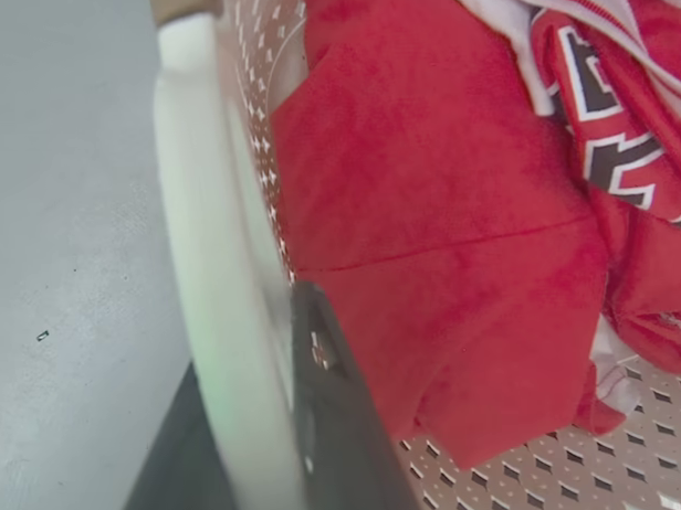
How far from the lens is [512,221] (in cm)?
19.8

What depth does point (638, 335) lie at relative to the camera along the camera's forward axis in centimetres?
23.4

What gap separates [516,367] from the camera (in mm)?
217

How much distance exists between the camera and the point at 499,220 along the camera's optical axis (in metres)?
0.198

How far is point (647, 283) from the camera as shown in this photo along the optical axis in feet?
0.692

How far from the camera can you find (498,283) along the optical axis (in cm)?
20.7

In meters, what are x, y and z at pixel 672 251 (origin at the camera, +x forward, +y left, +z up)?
(0.203, -0.118, 0.001)

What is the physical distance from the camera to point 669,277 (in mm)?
208

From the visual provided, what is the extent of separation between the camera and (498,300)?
0.682 feet

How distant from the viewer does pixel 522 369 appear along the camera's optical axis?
0.217 meters
